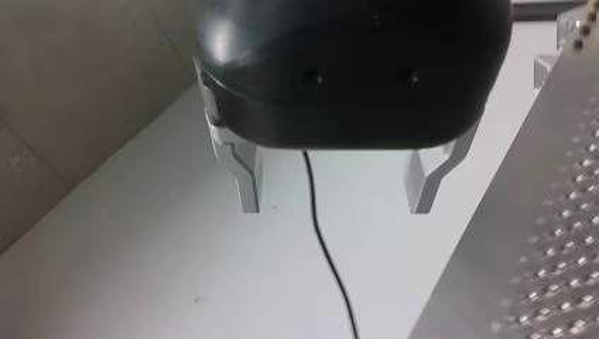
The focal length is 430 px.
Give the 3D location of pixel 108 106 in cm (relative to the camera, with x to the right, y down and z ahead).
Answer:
(-100.6, -39.1, 221.0)

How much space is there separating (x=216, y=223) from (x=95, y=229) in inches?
24.72

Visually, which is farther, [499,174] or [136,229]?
[136,229]

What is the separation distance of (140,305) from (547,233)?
1.341 m

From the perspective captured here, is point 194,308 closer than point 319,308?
No

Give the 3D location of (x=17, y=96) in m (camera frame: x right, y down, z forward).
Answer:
(-1.270, -0.382, 1.906)

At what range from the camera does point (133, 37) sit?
7.343 ft

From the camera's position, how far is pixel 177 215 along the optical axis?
168.1 centimetres

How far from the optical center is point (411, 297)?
108.0 cm

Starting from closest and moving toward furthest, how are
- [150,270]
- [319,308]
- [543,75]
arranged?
[543,75] < [319,308] < [150,270]

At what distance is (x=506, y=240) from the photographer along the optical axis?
0.337 meters

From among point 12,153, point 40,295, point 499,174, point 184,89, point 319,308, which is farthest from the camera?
point 184,89

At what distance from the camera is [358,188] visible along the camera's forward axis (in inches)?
56.21

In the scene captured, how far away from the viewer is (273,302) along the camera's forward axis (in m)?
1.211

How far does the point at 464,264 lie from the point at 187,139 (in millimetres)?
1917

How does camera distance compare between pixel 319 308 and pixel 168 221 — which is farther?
pixel 168 221

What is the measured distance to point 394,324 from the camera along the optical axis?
1043mm

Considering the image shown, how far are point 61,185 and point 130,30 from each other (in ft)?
2.817

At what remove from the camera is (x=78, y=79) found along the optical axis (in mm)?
2077

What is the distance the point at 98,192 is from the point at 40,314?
0.639 metres

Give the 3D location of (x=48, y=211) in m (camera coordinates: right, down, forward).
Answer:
(-1.241, 0.138, 2.094)

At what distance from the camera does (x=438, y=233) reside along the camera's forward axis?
117.8cm

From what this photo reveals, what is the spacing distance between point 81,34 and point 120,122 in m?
0.458
